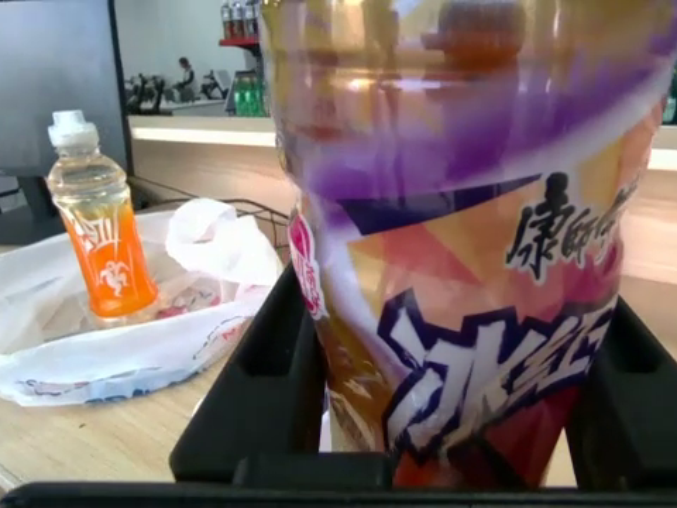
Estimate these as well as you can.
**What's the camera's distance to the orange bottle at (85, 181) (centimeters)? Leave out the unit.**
44.8

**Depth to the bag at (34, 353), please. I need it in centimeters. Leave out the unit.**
38.2

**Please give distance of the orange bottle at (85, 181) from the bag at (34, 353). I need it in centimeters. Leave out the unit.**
16.9

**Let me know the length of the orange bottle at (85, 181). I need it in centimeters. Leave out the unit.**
21.3

